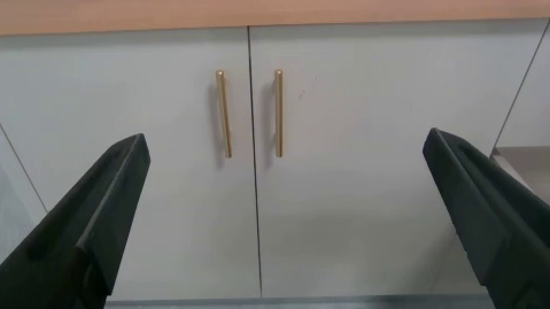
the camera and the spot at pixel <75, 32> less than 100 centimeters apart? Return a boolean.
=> true
